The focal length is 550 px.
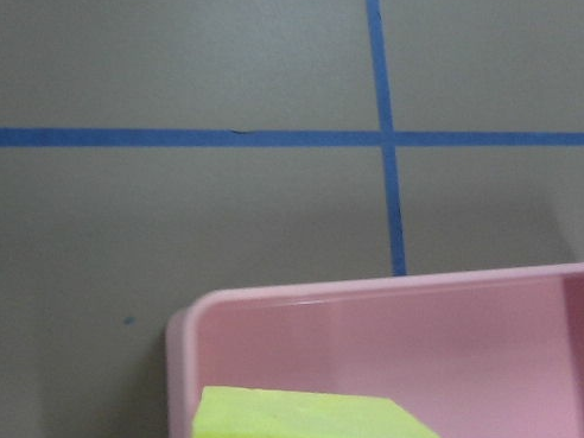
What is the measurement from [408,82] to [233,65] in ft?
0.39

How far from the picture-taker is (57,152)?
28.2 cm

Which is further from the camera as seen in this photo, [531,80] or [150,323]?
[531,80]

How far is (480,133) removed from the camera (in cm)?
38.6

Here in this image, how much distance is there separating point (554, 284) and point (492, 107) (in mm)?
131

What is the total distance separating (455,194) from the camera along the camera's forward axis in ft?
1.22

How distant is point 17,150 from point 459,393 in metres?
0.30

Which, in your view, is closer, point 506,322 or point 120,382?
point 120,382

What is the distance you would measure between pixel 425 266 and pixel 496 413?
0.11m

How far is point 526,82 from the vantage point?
40.7 centimetres

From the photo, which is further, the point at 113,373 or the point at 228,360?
the point at 228,360

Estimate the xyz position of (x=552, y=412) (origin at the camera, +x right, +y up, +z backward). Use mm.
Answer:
(176, -131, -377)

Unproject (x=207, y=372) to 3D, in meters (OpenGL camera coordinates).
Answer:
(-0.046, -0.083, -0.294)

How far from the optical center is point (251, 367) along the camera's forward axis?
30.3 centimetres

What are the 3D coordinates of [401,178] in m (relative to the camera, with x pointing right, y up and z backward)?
(0.070, 0.026, -0.358)

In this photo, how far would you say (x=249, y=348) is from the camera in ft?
1.00

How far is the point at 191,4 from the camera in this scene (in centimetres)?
32.0

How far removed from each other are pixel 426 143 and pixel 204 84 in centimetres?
15.0

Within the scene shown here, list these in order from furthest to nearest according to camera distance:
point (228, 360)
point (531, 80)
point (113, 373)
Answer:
point (531, 80) → point (228, 360) → point (113, 373)

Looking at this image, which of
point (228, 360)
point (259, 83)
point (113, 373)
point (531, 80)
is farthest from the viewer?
point (531, 80)

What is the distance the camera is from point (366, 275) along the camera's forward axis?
0.34 meters

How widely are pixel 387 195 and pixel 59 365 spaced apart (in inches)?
8.48

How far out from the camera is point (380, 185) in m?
0.35
